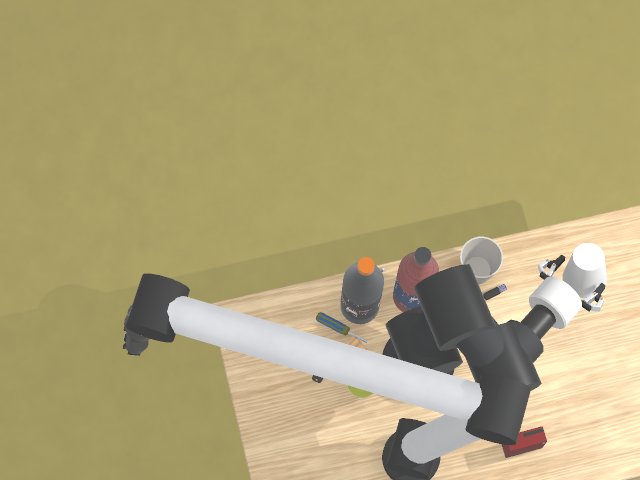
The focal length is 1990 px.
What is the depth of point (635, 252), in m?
3.89
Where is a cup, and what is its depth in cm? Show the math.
Location: (585, 269)
Edge pixels: (571, 285), (603, 253)
Size in pixels = sqrt((603 - 571)^2 + (285 - 253)^2) = 45 px
Physical size ≈ 8.5 cm
Distance = focal length * physical size / size in pixels = 1990 * 8.5 / 45 = 375.9 cm
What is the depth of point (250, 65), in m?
4.81
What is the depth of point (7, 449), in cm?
454.7
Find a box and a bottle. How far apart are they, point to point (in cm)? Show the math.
Box: pixel (526, 442), depth ≈ 370.8 cm
Bottle: pixel (361, 291), depth ≈ 364.1 cm
Offset in the image plane ≈ 41.9 cm
Depth offset = 370.8 - 364.1 = 6.7 cm
Straight-line distance = sqrt(offset in the image plane^2 + depth offset^2) = sqrt(41.9^2 + 6.7^2) = 42.4 cm
